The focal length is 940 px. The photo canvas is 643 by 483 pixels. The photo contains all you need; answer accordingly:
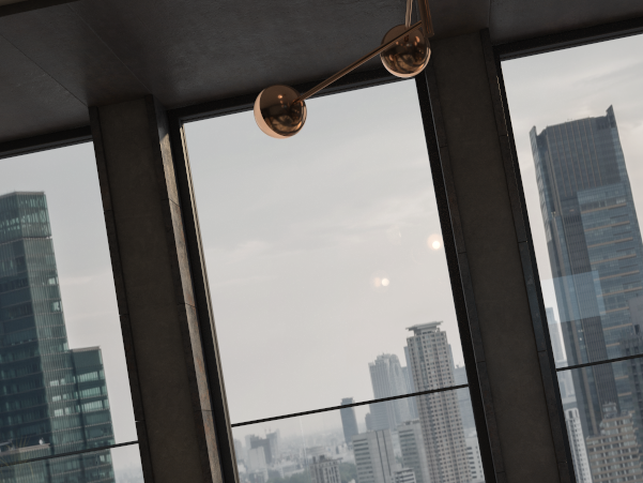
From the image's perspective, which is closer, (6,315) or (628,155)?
(628,155)

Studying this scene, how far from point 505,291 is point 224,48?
1951 mm

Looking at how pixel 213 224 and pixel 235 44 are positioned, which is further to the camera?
pixel 213 224

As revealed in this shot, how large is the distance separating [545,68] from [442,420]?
6.94 feet

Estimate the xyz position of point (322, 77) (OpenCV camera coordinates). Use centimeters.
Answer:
(1, -94, 570)

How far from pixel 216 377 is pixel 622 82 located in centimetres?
288

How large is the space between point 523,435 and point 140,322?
2.21 meters

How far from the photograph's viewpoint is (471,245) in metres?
5.17

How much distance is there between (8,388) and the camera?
5687 mm

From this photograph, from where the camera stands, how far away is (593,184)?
540 centimetres

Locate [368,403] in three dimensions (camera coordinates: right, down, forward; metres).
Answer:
(0.27, 0.92, 5.35)

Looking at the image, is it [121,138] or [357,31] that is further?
[121,138]

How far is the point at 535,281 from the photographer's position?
5300 millimetres

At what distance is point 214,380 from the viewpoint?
17.9 feet

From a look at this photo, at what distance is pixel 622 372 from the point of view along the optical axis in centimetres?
517

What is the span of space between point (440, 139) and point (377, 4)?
0.81m

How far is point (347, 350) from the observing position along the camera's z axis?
5.43 m

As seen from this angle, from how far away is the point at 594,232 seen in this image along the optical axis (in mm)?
5341

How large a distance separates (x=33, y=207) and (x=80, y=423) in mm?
1330

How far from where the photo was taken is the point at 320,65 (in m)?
5.52

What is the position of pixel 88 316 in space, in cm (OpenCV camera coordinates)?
(-138, 45, 570)
